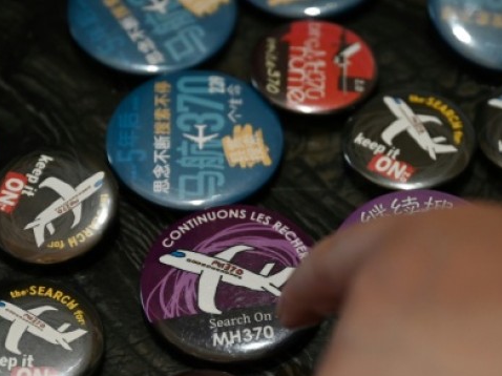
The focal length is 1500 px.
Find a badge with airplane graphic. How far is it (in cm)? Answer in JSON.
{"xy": [223, 283], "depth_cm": 46.5}
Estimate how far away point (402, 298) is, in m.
0.34
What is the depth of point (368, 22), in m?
0.54
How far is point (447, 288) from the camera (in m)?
0.34
